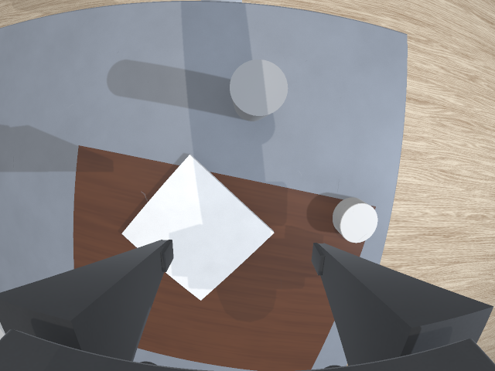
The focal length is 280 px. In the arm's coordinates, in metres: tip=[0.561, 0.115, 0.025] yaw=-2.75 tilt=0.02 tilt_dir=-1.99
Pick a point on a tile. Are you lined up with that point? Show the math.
Tile: at (199, 227)
Spot straight below the gripper: (241, 195)
Offset right in the image ≈ -0.037 m
Offset up in the image ≈ -0.030 m
Image right, in the arm's axes = (cos(yaw), sin(yaw)) = (cos(-2.75), sin(-2.75)) = (-0.924, -0.382)
Image up, in the arm's axes = (-sin(yaw), cos(yaw)) = (0.382, -0.924)
Move = offset right * image right + offset up * image up = -0.037 * (-0.924, -0.382) + (-0.030) * (0.382, -0.924) = (0.023, 0.042) m
New position = tip + move = (0.561, 0.115) + (0.023, 0.042) = (0.584, 0.157) m
Distance to move = sqrt(0.023^2 + 0.042^2) = 0.048 m
Lined up (within 0.02 m)? 0.048 >= 0.02, so no
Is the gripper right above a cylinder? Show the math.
Cylinder: at (257, 89)
Spot straight below the gripper: (241, 195)
Offset right in the image ≈ 0.008 m
Offset up in the image ≈ 0.079 m
Image right, in the arm's axes = (cos(yaw), sin(yaw)) = (cos(-2.75), sin(-2.75)) = (-0.924, -0.382)
Image up, in the arm's axes = (-sin(yaw), cos(yaw)) = (0.382, -0.924)
Move = offset right * image right + offset up * image up = 0.008 * (-0.924, -0.382) + 0.079 * (0.382, -0.924) = (0.023, -0.076) m
New position = tip + move = (0.561, 0.115) + (0.023, -0.076) = (0.584, 0.039) m
Distance to move = sqrt(0.023^2 + (-0.076)^2) = 0.079 m
Lined up (within 0.02 m)? 0.079 >= 0.02, so no
